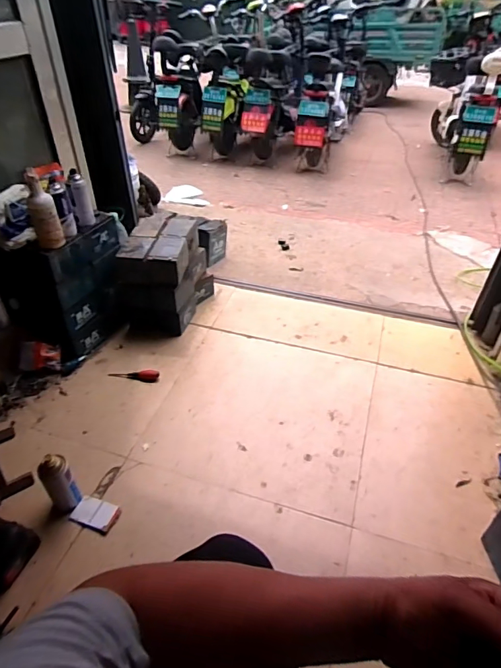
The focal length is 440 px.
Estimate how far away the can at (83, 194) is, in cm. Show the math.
Endpoints: (71, 168), (89, 227)
Physical size ≈ 18.9 cm
Apparent size = √((89 - 71)² + (227 - 168)²) = 62 px
Depth = focal length · physical size / apparent size = 440 · 18.9 / 62 = 134.1 cm
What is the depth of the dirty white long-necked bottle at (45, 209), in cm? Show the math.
Endpoints: (29, 168), (55, 249)
Physical size ≈ 23.6 cm
Apparent size = √((55 - 29)² + (249 - 168)²) = 85 px
Depth = focal length · physical size / apparent size = 440 · 23.6 / 85 = 122.2 cm
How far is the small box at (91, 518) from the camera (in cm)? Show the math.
Endpoints: (76, 506), (115, 522)
Physical size ≈ 10.3 cm
Apparent size = √((115 - 76)² + (522 - 506)²) = 42 px
Depth = focal length · physical size / apparent size = 440 · 10.3 / 42 = 107.9 cm
